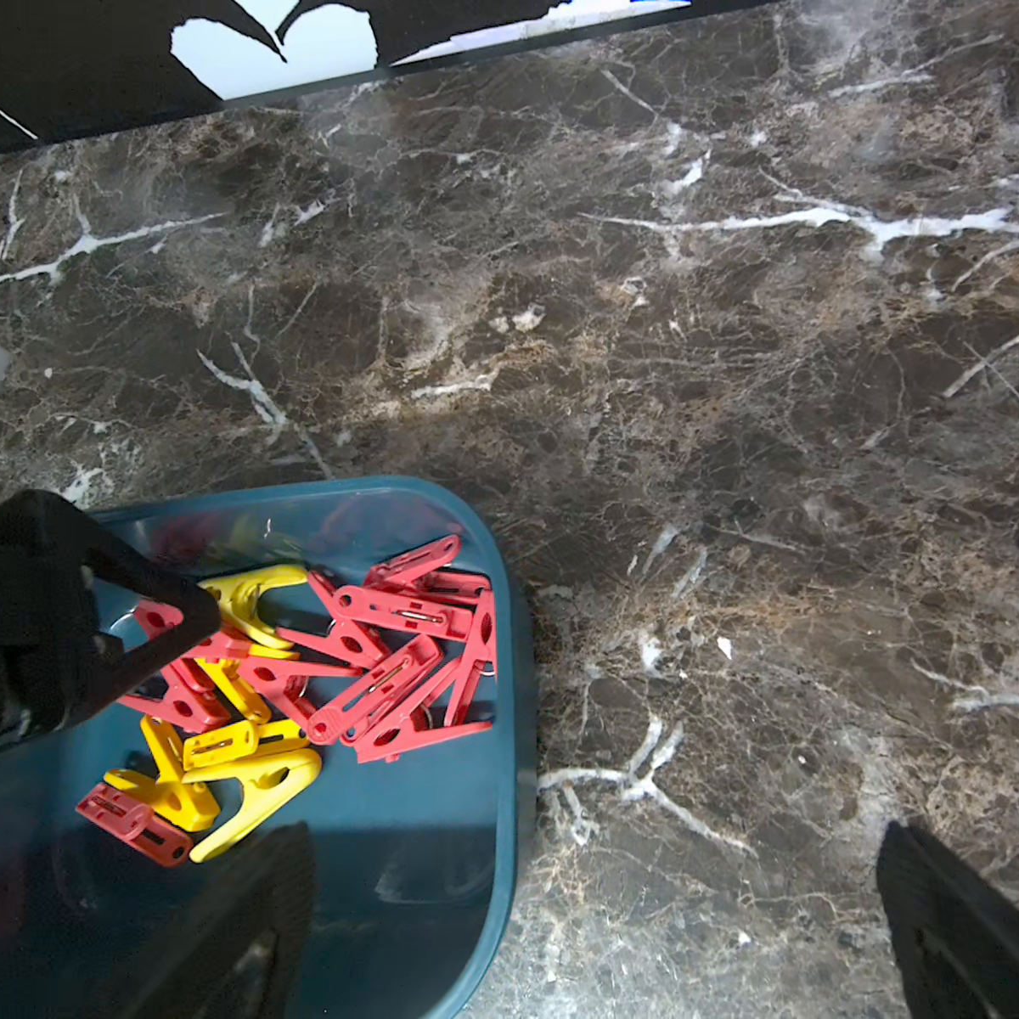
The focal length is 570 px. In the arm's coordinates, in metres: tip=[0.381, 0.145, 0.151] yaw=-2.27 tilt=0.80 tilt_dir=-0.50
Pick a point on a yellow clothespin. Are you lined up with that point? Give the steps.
Yellow clothespin: pixel (275, 776)
Going straight down, the gripper lands at: (666, 779)
Error right in the picture ≈ -0.166 m
Error up in the picture ≈ -0.002 m
Picture right, in the arm's axes = (cos(yaw), sin(yaw)) = (cos(-2.27), sin(-2.27)) = (-0.644, -0.765)
Picture up, in the arm's axes = (-sin(yaw), cos(yaw)) = (0.765, -0.644)
Move = error right × picture right + error up × picture up = -0.166 × (-0.644, -0.765) + (-0.002) × (0.765, -0.644) = (0.105, 0.128) m
Target = tip + move = (0.381, 0.145) + (0.105, 0.128) = (0.486, 0.273) m
Distance to move = √(0.105² + 0.128²) = 0.166 m
Lined up (within 0.02 m)? 0.166 ≥ 0.02, so no
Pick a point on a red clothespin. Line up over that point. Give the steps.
Red clothespin: pixel (128, 819)
Going straight down, the gripper lands at: (666, 779)
Error right in the picture ≈ -0.222 m
Error up in the picture ≈ -0.018 m
Picture right, in the arm's axes = (cos(yaw), sin(yaw)) = (cos(-2.27), sin(-2.27)) = (-0.644, -0.765)
Picture up, in the arm's axes = (-sin(yaw), cos(yaw)) = (0.765, -0.644)
Move = error right × picture right + error up × picture up = -0.222 × (-0.644, -0.765) + (-0.018) × (0.765, -0.644) = (0.129, 0.181) m
Target = tip + move = (0.381, 0.145) + (0.129, 0.181) = (0.510, 0.326) m
Distance to move = √(0.129² + 0.181²) = 0.222 m
Lined up to begin with (within 0.02 m)? 0.222 ≥ 0.02, so no
